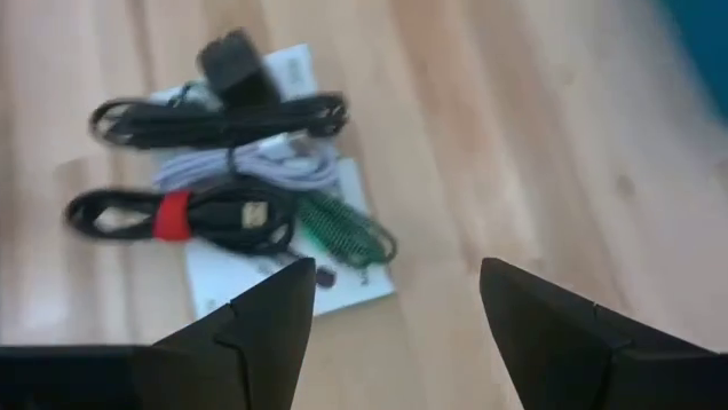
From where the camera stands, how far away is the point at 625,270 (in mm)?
209

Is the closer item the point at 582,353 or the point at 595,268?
the point at 582,353

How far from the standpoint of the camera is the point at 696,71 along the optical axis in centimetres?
22.1

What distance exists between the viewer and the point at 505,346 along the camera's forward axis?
9.2 cm

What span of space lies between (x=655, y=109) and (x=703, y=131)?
28 millimetres

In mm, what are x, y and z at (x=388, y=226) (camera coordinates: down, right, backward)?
(13, 15, -231)

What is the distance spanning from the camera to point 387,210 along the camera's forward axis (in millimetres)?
233

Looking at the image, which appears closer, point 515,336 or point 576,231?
point 515,336

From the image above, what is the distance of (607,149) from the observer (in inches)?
8.77

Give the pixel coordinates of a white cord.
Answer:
[277,168]

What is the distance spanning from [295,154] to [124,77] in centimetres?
17.5

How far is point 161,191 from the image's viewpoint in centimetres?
21.5

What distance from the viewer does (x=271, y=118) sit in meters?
0.207

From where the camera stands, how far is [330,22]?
0.264m

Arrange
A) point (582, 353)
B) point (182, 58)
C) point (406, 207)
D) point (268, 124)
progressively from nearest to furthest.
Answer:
point (582, 353)
point (268, 124)
point (406, 207)
point (182, 58)

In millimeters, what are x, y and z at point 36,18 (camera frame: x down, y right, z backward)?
(-150, -265, -300)

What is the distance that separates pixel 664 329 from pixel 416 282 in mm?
137

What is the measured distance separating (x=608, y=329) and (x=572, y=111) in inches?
7.98
